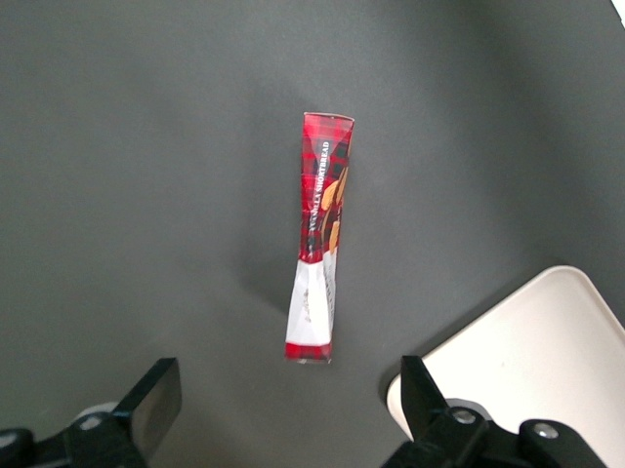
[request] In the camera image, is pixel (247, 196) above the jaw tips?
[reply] Yes.
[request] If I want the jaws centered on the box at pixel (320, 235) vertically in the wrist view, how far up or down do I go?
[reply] Up: 1.2 inches.
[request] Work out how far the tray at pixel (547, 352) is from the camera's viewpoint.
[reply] 17.0 inches.
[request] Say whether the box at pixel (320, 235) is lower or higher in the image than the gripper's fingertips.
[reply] Higher.
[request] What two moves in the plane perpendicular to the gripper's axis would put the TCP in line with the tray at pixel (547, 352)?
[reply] Right: 11.0 inches, down: 4.8 inches.
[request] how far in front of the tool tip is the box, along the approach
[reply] 6.1 inches.
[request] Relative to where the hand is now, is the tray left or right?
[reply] Right.
